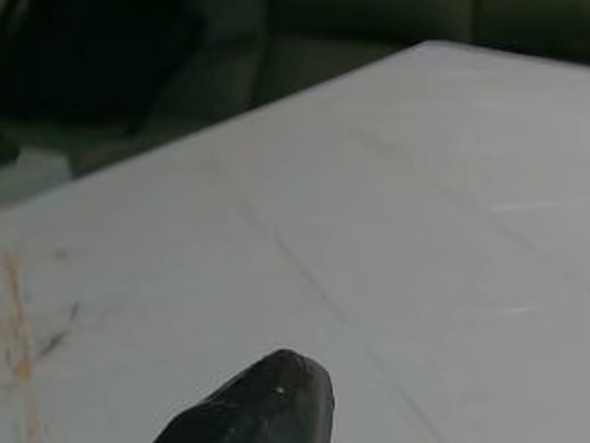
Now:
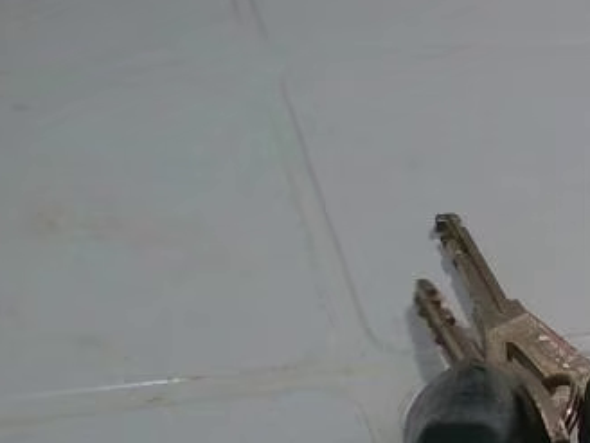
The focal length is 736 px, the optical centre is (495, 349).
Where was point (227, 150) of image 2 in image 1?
[342, 403]
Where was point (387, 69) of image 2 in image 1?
[423, 337]
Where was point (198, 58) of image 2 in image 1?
[290, 340]
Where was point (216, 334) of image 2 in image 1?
out of view
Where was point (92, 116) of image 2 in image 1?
hidden
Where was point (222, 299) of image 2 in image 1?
out of view
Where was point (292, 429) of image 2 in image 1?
out of view
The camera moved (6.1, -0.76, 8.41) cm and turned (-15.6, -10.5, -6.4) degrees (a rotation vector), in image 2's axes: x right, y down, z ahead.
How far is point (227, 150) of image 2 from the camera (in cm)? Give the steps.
Same point in image 1: (342, 403)
Lens distortion: small
With the camera's turn undone = (342, 403) rotated by (15.6, 10.5, 6.4) degrees = (484, 191)
Shift in x = 484 - 227 = 257 px
Pixels from centre = 484 - 495 = -11 px
Depth = (focal length * move right - pixels from centre * move ahead) / shift = (736 * 6.1 - (-11) * 8.41) / 257 = (4489.6 - (-92.51)) / 257 = 4582.11 / 257 = 17.8 cm
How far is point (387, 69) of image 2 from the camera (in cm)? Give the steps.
Same point in image 1: (423, 337)
Lens distortion: small
With the camera's turn undone = (423, 337) rotated by (15.6, 10.5, 6.4) degrees = (572, 130)
Shift in x = 572 - 387 = 185 px
Pixels from centre = 572 - 495 = 77 px
Depth = (focal length * move right - pixels from centre * move ahead) / shift = (736 * 6.1 - 77 * 8.41) / 185 = (4489.6 - 647.57) / 185 = 3842.03 / 185 = 20.8 cm
